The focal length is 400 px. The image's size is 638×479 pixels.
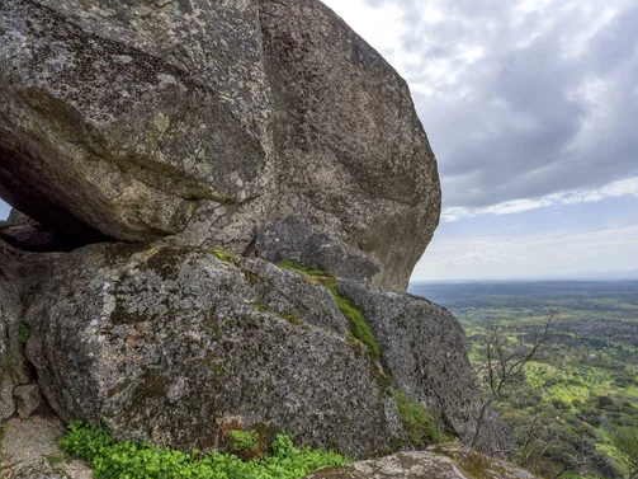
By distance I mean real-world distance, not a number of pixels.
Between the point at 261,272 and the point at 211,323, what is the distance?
2.26 m

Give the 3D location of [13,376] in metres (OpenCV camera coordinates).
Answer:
(-6.64, 2.98, 9.03)

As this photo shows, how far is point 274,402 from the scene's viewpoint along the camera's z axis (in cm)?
957

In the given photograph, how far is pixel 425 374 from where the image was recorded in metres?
14.3

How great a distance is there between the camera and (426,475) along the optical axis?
26.4ft

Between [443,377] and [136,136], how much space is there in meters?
13.0

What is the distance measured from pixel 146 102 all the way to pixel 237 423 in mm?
7726

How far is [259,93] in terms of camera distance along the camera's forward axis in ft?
41.3

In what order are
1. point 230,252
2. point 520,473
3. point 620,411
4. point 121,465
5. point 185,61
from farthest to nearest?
point 620,411, point 230,252, point 185,61, point 520,473, point 121,465

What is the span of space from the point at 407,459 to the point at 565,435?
1425 inches

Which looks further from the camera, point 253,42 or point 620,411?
point 620,411

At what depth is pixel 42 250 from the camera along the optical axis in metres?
14.6

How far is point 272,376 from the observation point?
9.74 m

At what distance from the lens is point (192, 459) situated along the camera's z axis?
824cm

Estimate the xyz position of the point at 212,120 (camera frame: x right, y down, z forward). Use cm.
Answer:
(-292, -329, 1116)

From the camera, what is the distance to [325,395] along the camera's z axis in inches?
400

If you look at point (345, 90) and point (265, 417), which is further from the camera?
point (345, 90)

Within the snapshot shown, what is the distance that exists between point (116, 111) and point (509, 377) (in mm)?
13464

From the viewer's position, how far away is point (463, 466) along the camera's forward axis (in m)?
8.87

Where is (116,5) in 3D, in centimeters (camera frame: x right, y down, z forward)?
(-506, -585, 1027)

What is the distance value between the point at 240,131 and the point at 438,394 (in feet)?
37.3

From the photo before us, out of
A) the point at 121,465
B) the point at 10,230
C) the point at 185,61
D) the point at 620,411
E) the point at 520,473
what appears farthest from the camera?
the point at 620,411
